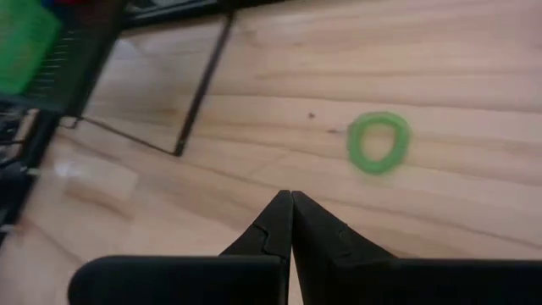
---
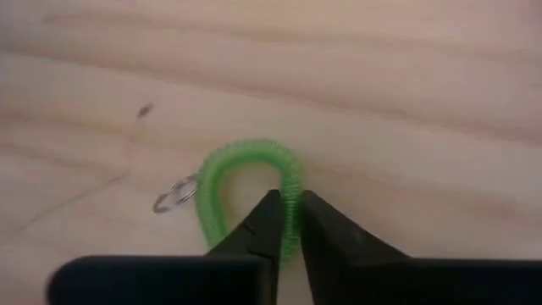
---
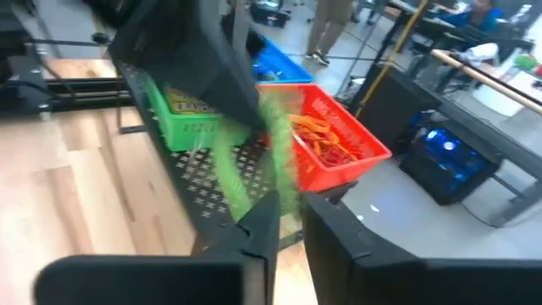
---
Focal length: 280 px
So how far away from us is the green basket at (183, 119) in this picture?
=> 25.5 cm.
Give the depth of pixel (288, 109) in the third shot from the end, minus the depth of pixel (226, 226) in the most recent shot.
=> 3.9 cm.
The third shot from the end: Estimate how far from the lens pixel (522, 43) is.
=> 20.1 cm.
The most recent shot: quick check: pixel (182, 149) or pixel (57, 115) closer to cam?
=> Pixel (182, 149).
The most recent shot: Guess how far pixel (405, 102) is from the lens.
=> 209.8 cm.
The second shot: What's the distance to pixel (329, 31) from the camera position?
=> 12.2 cm.
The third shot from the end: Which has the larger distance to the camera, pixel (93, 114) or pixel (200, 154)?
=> Pixel (93, 114).
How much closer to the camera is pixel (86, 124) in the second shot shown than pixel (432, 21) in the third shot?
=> 235.5 cm.
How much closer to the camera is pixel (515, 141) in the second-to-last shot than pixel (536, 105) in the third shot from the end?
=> 8.5 cm.
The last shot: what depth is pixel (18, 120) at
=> 42.5 cm.
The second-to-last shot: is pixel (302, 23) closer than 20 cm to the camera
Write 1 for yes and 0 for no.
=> 1
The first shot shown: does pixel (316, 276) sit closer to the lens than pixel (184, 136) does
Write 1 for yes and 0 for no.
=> 1
